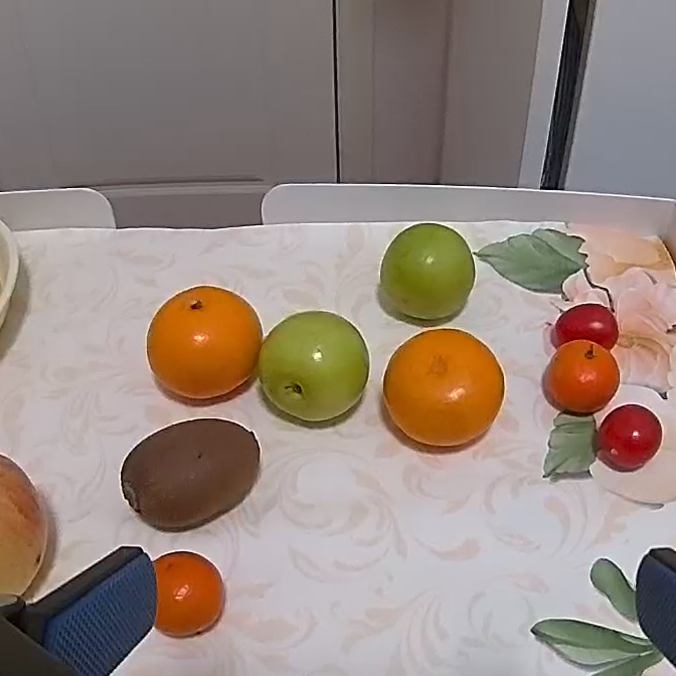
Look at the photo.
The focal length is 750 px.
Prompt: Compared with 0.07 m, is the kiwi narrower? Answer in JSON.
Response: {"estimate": true}

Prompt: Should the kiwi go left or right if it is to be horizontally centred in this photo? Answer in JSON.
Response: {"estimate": "right"}

